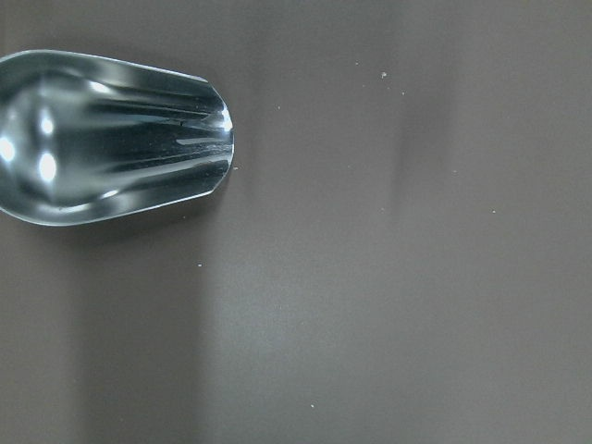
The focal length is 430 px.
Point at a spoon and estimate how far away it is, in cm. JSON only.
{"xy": [107, 138], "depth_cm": 26.6}
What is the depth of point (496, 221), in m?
0.299
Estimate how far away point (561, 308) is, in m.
0.312
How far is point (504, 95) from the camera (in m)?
0.284
